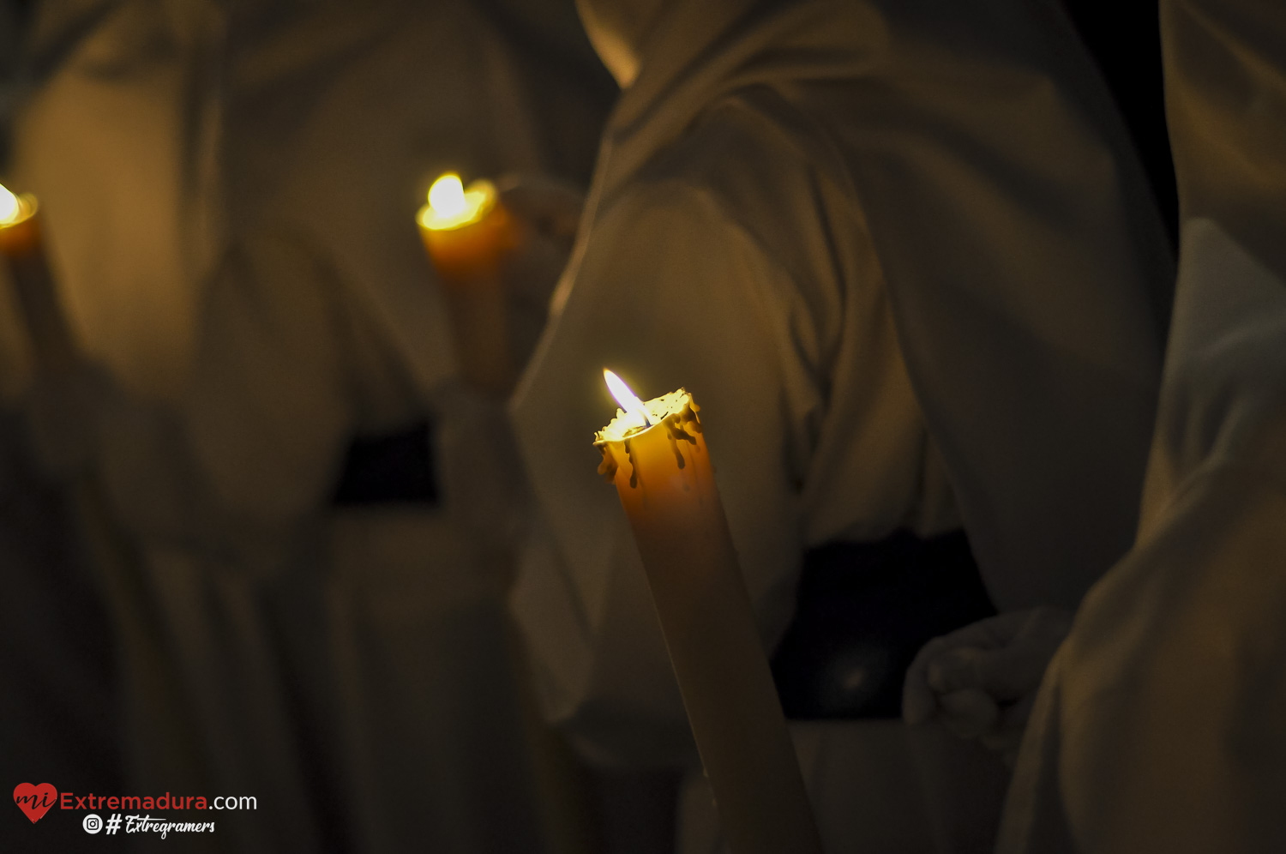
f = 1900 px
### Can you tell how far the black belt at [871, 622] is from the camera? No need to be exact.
Roughly 111 cm.

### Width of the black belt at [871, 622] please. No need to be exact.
Probably around 9 cm.

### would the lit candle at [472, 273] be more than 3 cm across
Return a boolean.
True

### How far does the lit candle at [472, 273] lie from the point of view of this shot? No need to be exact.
Maybe 126 cm.

